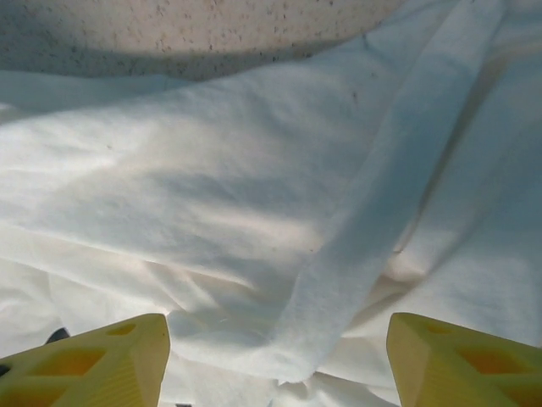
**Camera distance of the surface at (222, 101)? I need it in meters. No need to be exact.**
0.16 m

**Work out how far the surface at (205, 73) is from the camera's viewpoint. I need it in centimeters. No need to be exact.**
21 cm

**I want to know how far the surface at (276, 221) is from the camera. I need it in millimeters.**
161 mm

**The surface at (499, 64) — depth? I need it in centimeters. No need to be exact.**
17 cm

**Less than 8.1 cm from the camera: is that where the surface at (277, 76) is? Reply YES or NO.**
NO

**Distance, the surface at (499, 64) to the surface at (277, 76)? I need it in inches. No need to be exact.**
4 in

